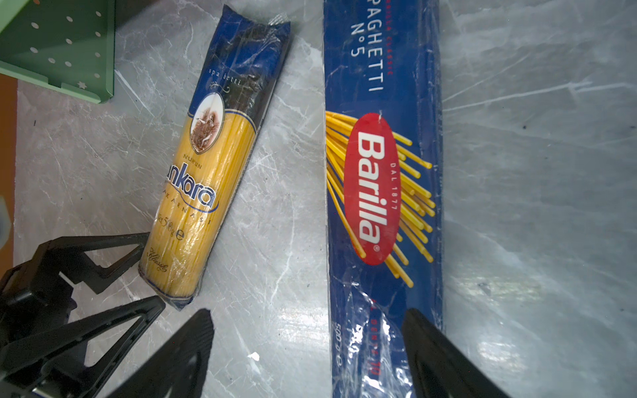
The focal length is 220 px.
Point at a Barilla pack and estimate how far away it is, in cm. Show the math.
Pixel: (383, 126)
Edges: (327, 199), (440, 197)
Span in pixels = sqrt((440 - 327)^2 + (199 - 197)^2) = 113 px
True span ≈ 6.6 cm
Depth = focal length * true span / span in pixels = 220 * 6.6 / 113 = 12.8 cm
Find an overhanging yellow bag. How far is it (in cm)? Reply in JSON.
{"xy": [248, 46], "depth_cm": 19.9}
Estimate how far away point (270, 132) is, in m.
0.21
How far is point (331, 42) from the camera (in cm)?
15.3
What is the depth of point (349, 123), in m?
0.14
